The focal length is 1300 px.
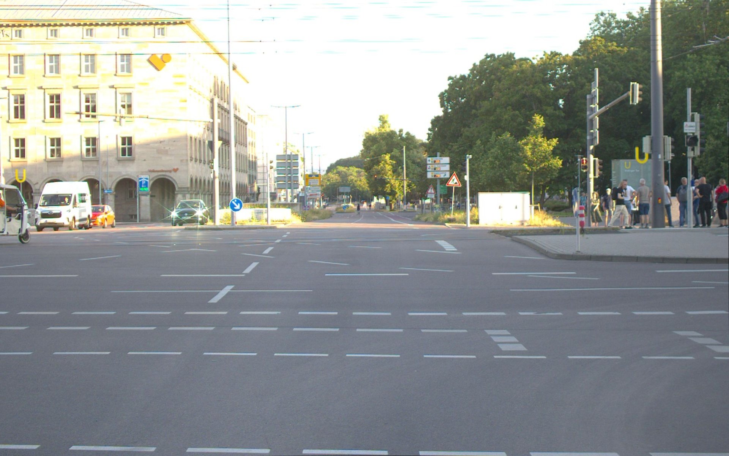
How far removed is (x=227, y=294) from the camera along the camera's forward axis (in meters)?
19.0

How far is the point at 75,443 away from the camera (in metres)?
8.12

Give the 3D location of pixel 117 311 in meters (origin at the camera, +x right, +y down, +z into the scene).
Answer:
(-3.15, 1.12, 16.79)

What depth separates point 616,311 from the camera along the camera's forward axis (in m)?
16.7

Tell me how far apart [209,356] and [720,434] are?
17.1ft

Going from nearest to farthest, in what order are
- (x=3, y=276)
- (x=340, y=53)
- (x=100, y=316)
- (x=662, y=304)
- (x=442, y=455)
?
1. (x=442, y=455)
2. (x=100, y=316)
3. (x=662, y=304)
4. (x=3, y=276)
5. (x=340, y=53)

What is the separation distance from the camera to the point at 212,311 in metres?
16.8

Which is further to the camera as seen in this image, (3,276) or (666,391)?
(3,276)

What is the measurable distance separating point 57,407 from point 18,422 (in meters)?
0.61

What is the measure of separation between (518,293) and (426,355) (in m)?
6.76

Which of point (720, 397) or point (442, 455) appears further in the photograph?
point (720, 397)

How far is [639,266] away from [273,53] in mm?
17622

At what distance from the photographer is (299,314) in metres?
16.4

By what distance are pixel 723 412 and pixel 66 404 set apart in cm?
485

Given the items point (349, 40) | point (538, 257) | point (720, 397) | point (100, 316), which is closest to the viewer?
point (720, 397)

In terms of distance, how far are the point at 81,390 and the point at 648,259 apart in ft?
54.9

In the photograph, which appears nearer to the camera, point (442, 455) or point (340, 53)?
point (442, 455)

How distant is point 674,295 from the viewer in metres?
18.6

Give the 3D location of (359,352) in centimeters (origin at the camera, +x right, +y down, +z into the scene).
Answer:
(-2, 125, 1262)

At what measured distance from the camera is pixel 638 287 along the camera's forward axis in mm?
19979

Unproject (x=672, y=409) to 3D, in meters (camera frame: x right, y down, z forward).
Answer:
(2.32, 1.38, 9.70)

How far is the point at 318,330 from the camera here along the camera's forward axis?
14681mm

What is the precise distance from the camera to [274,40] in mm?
35944
